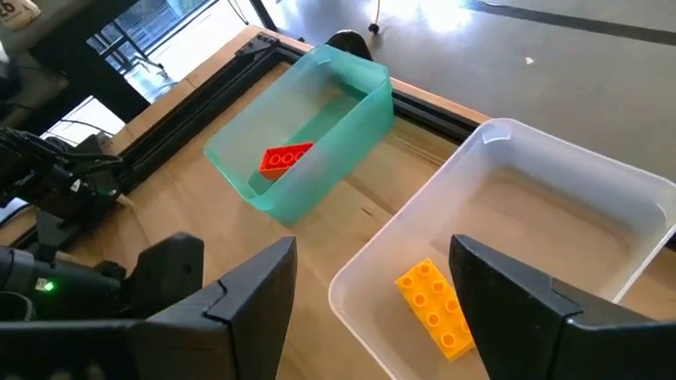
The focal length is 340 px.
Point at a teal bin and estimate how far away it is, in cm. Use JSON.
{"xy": [354, 90], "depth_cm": 41.1}
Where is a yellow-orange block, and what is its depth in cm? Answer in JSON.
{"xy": [433, 306], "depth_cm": 23.8}
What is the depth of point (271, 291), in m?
0.080
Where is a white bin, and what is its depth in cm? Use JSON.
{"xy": [592, 181], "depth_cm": 22.8}
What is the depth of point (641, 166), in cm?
107.4
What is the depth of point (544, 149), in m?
0.238
